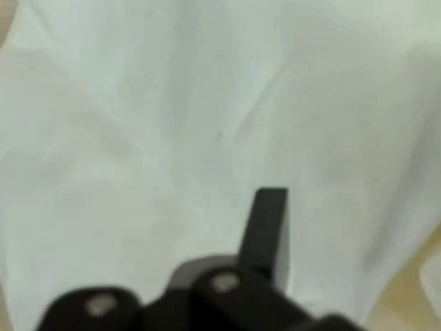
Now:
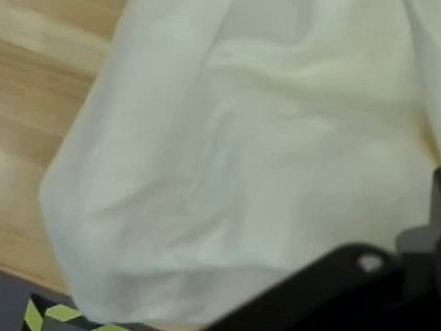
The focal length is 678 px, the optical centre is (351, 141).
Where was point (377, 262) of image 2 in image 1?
on the gripper
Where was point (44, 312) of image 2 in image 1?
hidden
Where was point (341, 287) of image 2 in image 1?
on the gripper
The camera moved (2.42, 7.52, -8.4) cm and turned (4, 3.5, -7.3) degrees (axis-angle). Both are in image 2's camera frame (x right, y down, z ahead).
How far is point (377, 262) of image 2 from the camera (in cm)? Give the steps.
Match in image 1: it moves with the camera, so can't triangulate
Depth by eye ≈ 11.8 cm
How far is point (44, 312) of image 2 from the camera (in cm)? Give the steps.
Match in image 1: hidden, so can't triangulate
Depth by eye ≈ 177.7 cm
